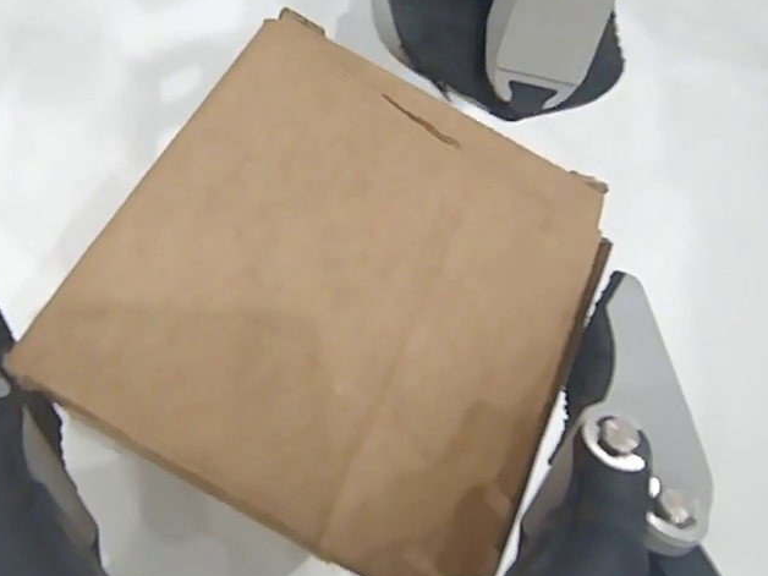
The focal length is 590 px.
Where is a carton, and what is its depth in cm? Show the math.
Pixel: (316, 352)
Edge pixels: (134, 189), (548, 418)
Size in pixels = √((548 − 134)² + (418 − 189)²) = 473 px
True size ≈ 8.1 cm
Distance = focal length × true size ÷ size in pixels = 590 × 8.1 ÷ 473 = 10.1 cm
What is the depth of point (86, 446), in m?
0.153
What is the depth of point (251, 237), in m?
0.097
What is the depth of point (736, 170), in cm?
25.5
